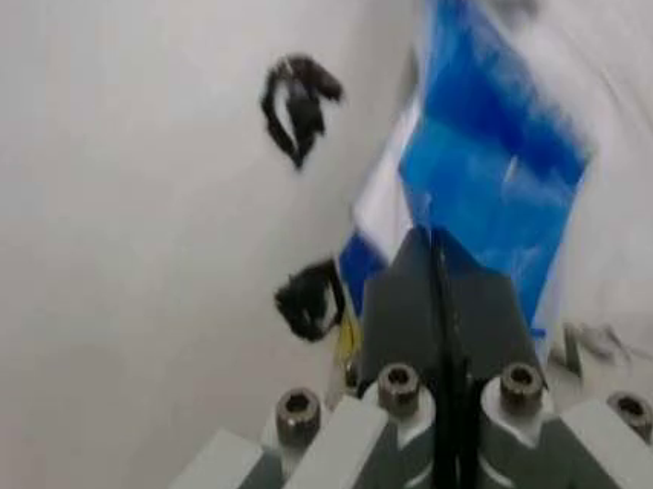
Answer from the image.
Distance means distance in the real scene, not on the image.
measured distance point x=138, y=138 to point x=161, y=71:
1.7 in
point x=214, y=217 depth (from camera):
16.8 in
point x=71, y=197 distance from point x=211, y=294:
4.6 in
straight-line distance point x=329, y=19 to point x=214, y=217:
6.0 in
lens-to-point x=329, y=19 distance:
15.9 in
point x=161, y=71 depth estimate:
15.5 in
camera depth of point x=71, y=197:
15.9 in
